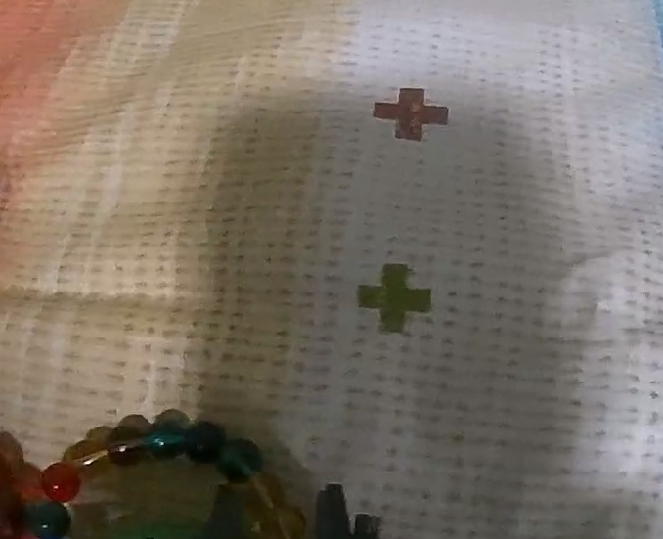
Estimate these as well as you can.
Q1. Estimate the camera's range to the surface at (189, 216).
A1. The depth is 15 cm.

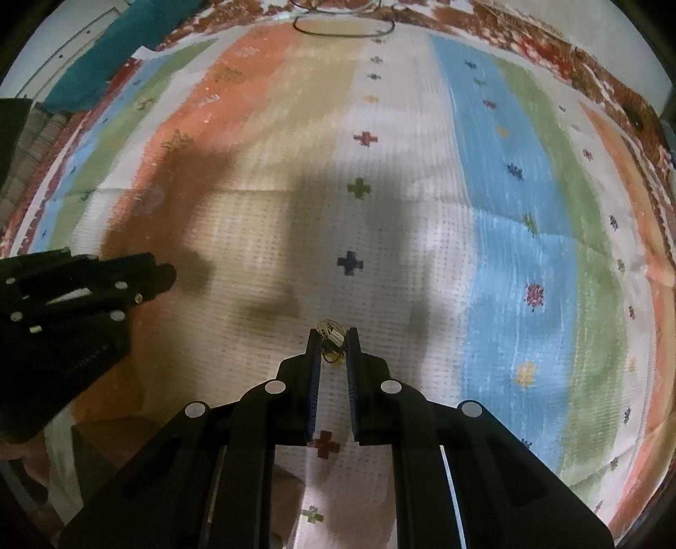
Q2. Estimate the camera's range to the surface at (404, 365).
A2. The depth is 14 cm.

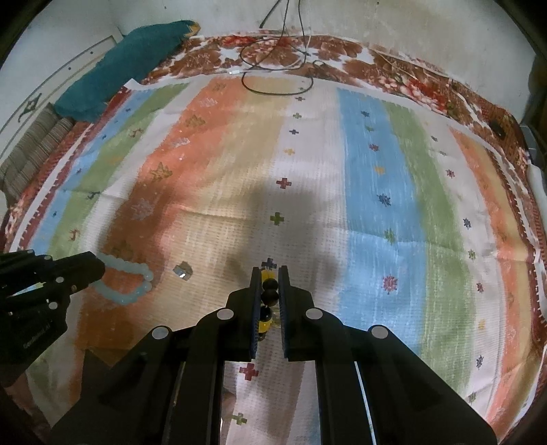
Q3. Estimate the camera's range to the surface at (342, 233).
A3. The depth is 23 cm.

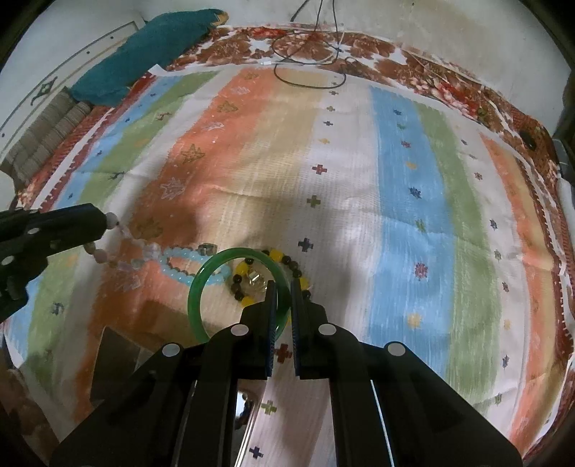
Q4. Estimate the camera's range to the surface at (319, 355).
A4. The depth is 7 cm.

